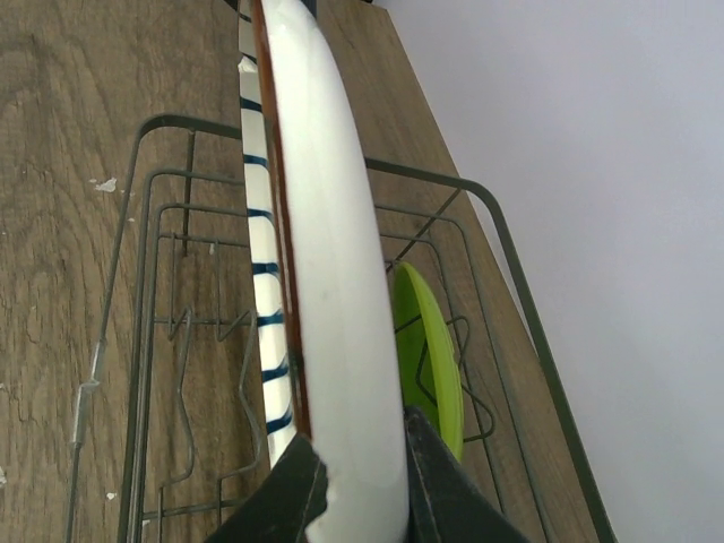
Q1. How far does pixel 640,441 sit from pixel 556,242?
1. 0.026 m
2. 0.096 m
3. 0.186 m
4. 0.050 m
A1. 3. 0.186 m

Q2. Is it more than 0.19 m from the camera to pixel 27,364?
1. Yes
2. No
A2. 1. Yes

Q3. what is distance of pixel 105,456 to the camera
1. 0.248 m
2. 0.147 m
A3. 1. 0.248 m

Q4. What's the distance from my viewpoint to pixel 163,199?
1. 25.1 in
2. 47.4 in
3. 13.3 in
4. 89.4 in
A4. 3. 13.3 in

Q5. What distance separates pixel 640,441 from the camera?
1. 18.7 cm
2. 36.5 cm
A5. 2. 36.5 cm

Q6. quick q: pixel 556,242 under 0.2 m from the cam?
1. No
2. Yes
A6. 1. No

